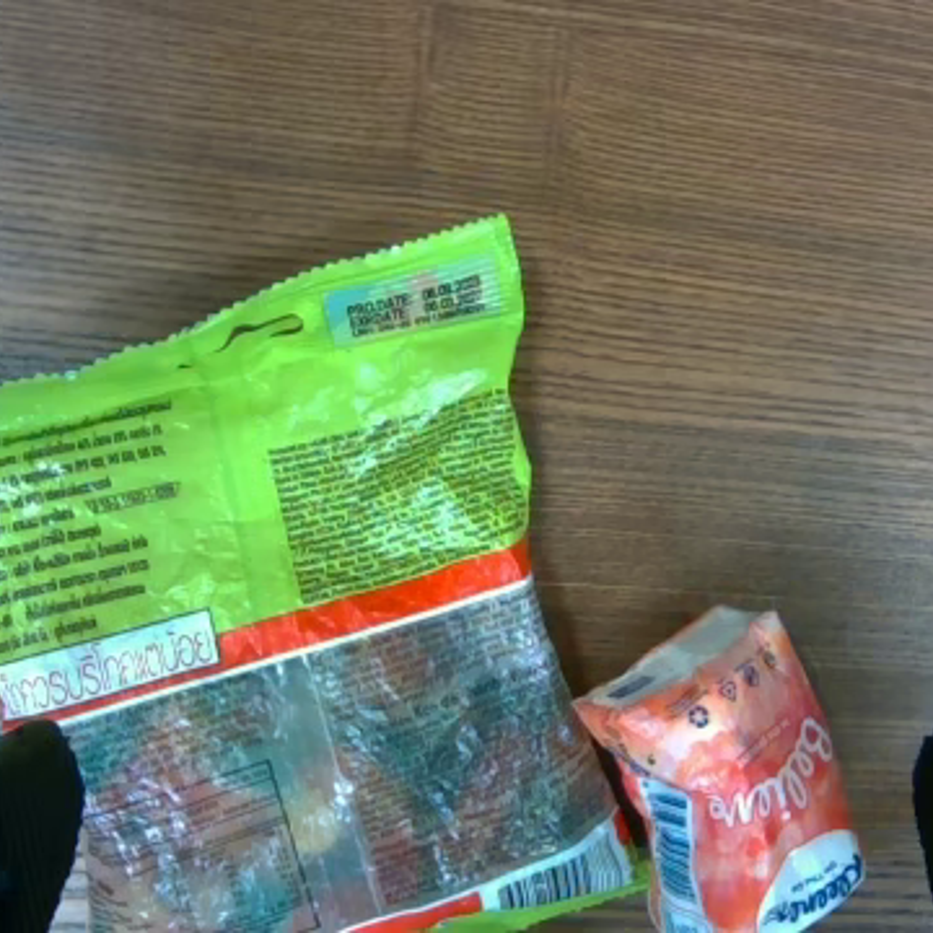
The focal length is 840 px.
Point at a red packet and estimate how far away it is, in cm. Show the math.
Location: (711, 724)
Edges: (641, 811), (831, 742)
Size in the image = sqrt((831 - 641)^2 + (811 - 742)^2) = 202 px
Actual size ≈ 4.8 cm
Depth = focal length * actual size / size in the image = 840 * 4.8 / 202 = 20.0 cm
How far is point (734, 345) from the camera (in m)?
0.233
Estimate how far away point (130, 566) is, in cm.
18.3
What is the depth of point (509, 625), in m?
0.194
